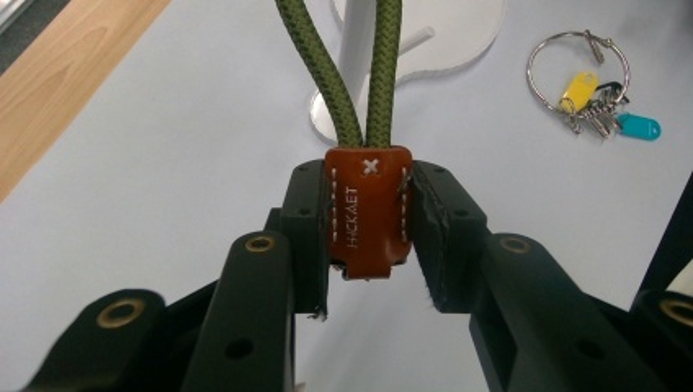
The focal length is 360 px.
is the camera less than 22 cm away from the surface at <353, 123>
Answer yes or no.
Yes
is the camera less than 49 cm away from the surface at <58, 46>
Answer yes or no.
Yes
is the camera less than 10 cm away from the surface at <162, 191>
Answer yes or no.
No
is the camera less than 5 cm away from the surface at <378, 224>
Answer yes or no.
No
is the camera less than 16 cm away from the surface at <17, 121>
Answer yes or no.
No
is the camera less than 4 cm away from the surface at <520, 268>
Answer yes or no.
No
